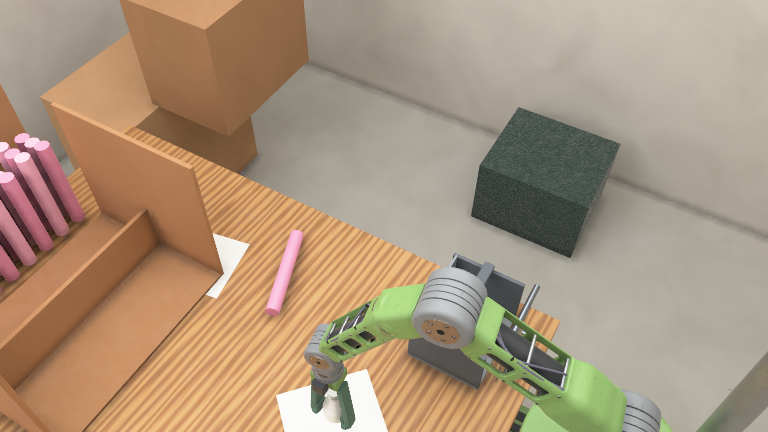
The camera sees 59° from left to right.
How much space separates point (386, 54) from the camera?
3658 millimetres

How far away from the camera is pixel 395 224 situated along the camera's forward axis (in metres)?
3.243

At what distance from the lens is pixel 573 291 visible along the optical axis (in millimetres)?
3010

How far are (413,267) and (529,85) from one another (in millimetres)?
1534

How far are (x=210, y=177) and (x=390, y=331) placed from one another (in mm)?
1377

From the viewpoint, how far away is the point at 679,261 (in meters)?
3.123

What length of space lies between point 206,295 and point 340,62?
213.0 cm

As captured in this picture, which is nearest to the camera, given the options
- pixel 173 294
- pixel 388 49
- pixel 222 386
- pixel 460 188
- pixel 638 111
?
pixel 222 386

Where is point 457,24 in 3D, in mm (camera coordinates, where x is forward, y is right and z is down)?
(3292, 353, -920)

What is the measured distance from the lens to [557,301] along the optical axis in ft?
9.762

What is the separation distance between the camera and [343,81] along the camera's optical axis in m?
3.921

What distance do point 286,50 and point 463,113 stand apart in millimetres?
1247

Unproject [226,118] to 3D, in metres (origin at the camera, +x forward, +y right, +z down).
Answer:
(2.543, -0.584, -0.362)

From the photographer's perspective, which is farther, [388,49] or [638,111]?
[388,49]

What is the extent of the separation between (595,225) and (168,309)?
206.0 centimetres

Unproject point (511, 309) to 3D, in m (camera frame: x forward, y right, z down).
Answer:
(2.007, 0.373, 0.274)

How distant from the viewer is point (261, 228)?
2.255 metres

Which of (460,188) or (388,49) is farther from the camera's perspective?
(388,49)

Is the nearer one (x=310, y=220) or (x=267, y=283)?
(x=267, y=283)

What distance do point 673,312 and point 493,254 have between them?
0.804 m

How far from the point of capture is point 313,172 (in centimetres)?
345.5

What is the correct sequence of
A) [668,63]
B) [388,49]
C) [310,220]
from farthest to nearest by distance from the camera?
[388,49], [668,63], [310,220]

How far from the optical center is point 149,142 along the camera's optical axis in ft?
8.231
